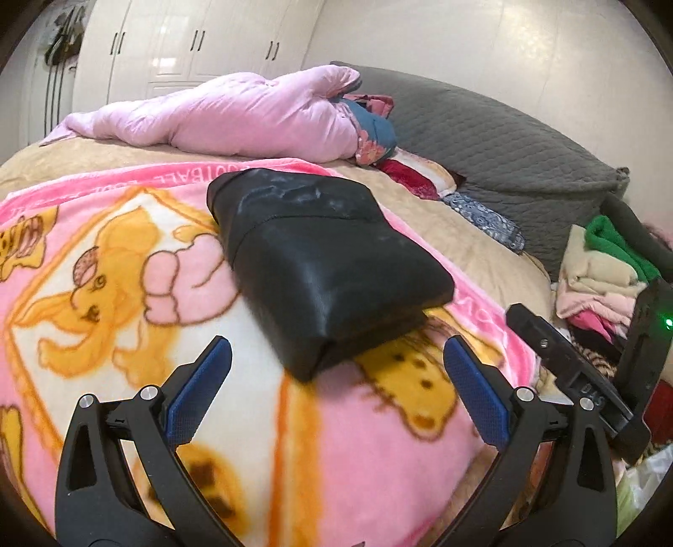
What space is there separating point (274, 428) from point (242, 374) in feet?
0.199

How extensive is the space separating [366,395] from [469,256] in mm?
529

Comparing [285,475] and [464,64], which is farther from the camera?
[464,64]

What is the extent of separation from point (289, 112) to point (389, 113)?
0.946 m

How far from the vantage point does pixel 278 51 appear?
1964 millimetres

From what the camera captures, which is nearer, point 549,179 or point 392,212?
point 392,212

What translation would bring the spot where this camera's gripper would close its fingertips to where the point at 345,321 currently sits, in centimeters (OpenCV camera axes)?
(0.8, 0.7, 7.2)

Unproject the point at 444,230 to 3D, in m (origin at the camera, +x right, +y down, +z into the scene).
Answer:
(0.325, -0.111, 0.723)

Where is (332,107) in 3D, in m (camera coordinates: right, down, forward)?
(-0.012, -0.624, 0.869)

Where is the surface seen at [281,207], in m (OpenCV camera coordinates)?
(-0.066, -0.073, 0.302)

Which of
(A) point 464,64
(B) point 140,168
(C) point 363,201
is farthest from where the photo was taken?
(A) point 464,64

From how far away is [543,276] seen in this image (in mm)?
789

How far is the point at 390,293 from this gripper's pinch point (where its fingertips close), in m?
0.119

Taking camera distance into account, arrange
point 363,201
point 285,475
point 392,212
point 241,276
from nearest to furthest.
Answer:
point 285,475, point 241,276, point 363,201, point 392,212

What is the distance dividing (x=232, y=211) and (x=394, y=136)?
3.382 ft

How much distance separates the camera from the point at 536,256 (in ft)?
2.936

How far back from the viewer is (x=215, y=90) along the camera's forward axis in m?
0.614

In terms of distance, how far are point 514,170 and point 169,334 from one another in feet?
4.340

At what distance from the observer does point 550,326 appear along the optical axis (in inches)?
4.72

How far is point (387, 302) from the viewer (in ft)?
0.763

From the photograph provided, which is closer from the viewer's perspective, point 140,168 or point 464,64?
point 140,168

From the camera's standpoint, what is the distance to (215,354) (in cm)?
9.4

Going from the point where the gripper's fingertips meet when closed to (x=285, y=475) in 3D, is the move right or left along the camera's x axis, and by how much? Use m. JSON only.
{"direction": "left", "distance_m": 0.039}

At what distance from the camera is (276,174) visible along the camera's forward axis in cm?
35.1

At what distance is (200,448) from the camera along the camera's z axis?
145mm

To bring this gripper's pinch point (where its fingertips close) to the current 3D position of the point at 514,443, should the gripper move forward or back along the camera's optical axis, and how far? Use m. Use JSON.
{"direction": "back", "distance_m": 0.086}

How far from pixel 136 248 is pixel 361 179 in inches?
31.08
